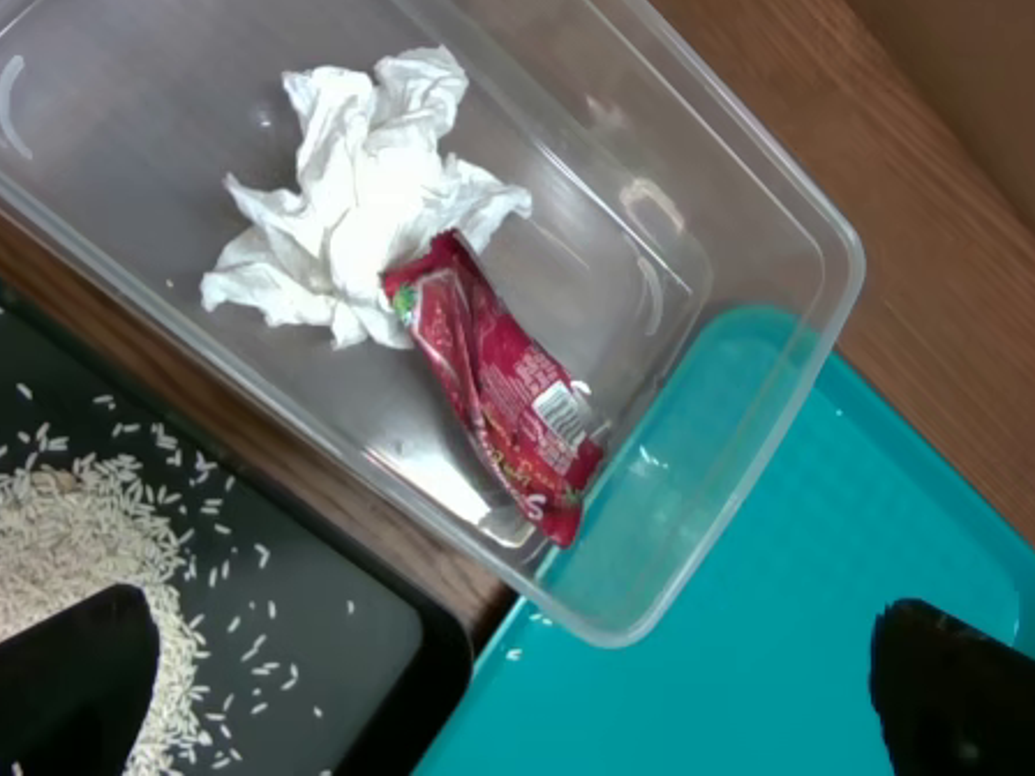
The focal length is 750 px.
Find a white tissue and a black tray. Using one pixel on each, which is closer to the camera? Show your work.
White tissue: at (384, 197), depth ≈ 27.5 cm
Black tray: at (384, 659), depth ≈ 31.7 cm
Compare the depths: 27.5 < 31.7
Closer to the camera: white tissue
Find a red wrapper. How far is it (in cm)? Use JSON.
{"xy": [523, 414], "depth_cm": 32.0}
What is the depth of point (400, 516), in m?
0.325
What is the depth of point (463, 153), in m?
0.342
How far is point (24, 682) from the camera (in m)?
0.070
